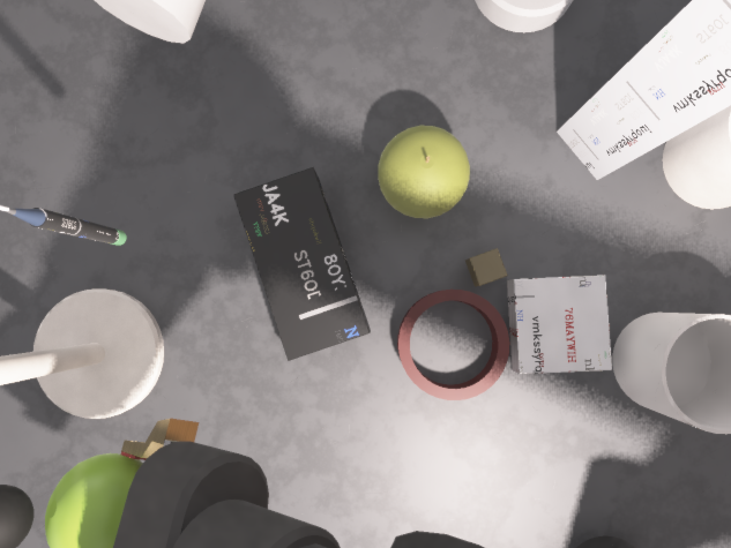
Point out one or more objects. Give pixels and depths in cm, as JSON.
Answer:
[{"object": "block", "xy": [486, 268], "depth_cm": 45.4}, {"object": "box", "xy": [301, 263], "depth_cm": 44.4}]

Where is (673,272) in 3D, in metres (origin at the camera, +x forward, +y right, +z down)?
(0.474, 0.278, -0.001)

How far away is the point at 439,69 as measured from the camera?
491 millimetres

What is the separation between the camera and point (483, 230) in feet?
1.58

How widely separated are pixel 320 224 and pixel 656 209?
0.30 metres

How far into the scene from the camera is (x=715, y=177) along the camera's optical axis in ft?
1.38

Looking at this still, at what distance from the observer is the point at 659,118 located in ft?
1.16

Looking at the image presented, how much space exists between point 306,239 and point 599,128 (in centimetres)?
25.4

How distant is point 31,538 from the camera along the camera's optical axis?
0.48 metres

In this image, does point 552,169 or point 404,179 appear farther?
point 552,169

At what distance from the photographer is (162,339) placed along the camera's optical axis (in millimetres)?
479

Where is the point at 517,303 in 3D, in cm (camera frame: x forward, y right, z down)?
(45.0, 13.0, 2.6)

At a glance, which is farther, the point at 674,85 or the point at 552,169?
the point at 552,169

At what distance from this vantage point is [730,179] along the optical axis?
1.341 ft

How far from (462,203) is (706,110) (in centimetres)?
20.7

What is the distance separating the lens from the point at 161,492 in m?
0.26

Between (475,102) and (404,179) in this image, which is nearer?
(404,179)

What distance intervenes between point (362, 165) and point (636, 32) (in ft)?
0.93
